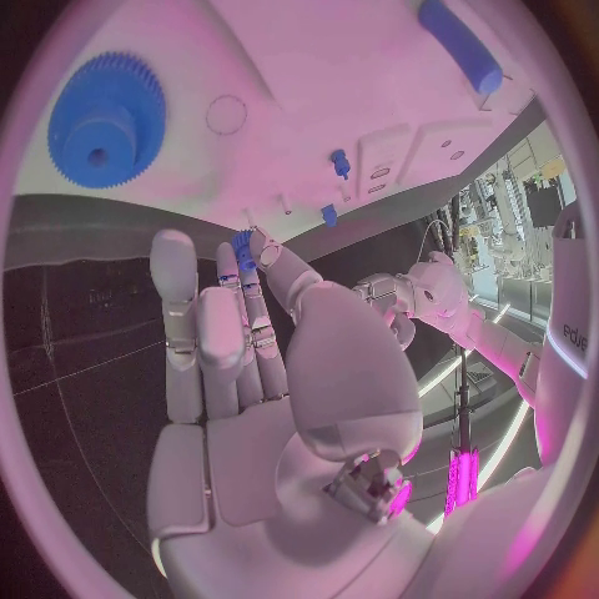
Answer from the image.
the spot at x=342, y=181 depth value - 18 centimeters
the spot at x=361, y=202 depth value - 25 centimeters
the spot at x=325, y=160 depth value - 14 centimeters
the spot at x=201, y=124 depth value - 6 centimeters
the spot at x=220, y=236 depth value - 22 centimeters
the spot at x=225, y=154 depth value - 9 centimeters
